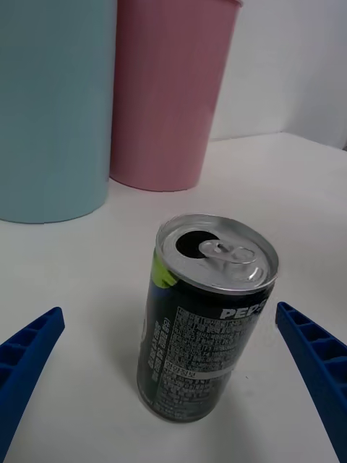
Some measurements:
Tell me if the can is wider than 0.065 m. no
Longest visible extent of the can (m)? about 0.112 m
Estimate the distance from the camera to the can. (in m) about 0.109 m
